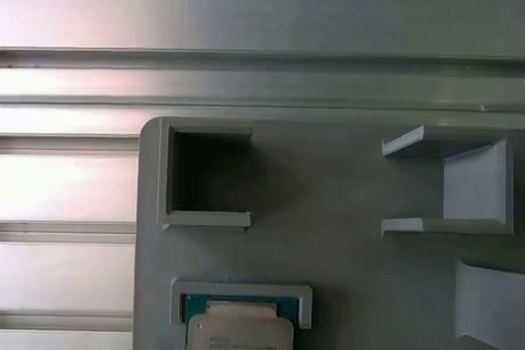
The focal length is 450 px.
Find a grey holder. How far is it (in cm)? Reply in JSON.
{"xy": [475, 159], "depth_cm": 17.5}
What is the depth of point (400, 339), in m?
0.196
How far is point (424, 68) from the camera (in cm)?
20.8
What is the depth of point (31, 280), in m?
0.204
